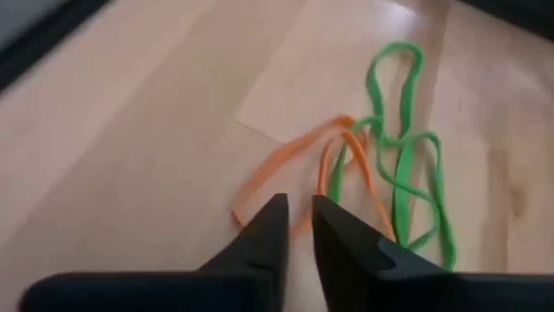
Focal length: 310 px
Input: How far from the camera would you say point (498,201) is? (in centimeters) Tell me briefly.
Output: Somewhere near 15.7 centimetres.
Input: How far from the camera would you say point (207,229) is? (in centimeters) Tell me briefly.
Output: Somewhere near 12.1 centimetres.
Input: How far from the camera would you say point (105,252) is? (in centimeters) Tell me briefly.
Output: Somewhere near 11.0 centimetres.
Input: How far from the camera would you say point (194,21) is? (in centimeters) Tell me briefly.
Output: Somewhere near 17.2 centimetres.
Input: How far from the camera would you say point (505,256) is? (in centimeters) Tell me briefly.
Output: Somewhere near 14.3 centimetres.
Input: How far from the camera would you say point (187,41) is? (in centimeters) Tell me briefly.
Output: Somewhere near 16.4 centimetres.
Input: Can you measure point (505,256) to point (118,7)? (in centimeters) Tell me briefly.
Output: I get 23.2 centimetres.
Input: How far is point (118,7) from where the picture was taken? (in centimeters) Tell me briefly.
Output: I'd say 16.5 centimetres.
